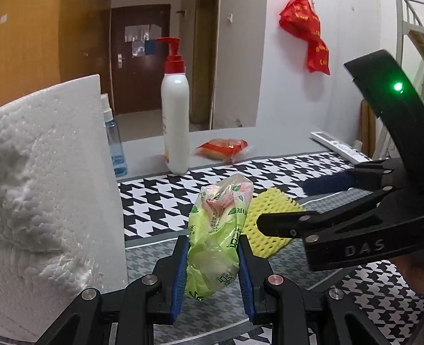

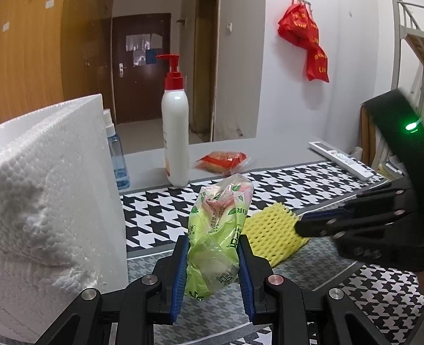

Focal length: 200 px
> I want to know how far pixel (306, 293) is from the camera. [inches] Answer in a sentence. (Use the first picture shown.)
Pixel (306, 293) appears at a camera distance of 2.6 inches.
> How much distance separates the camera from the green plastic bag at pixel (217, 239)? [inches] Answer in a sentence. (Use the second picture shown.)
The green plastic bag at pixel (217, 239) sits 4.1 inches from the camera.
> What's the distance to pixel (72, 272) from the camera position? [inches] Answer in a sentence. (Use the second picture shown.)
The camera sees pixel (72, 272) at a depth of 2.4 inches.
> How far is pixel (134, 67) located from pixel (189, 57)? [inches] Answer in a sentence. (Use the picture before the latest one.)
The direct distance between pixel (134, 67) and pixel (189, 57) works out to 44.6 inches.
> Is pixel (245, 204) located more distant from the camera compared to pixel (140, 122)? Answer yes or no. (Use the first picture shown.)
No
